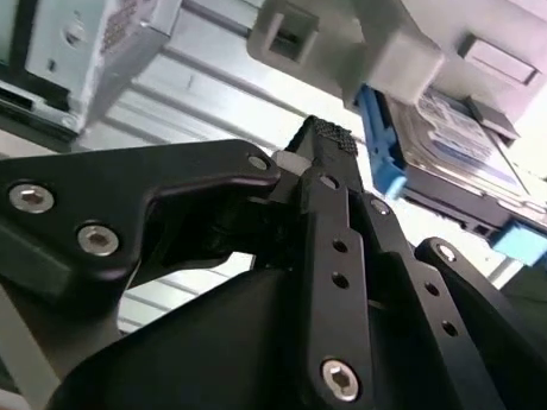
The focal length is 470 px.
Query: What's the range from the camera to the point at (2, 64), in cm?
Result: Somewhere near 20.6 cm.
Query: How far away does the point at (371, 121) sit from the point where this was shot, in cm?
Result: It's roughly 27.8 cm from the lens.
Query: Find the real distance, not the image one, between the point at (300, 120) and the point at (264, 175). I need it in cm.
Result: About 28.5 cm apart.
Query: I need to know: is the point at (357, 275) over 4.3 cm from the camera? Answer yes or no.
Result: Yes
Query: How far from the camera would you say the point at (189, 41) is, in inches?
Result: I'd say 13.9 in.
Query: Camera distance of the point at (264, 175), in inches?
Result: Maybe 4.2 in.
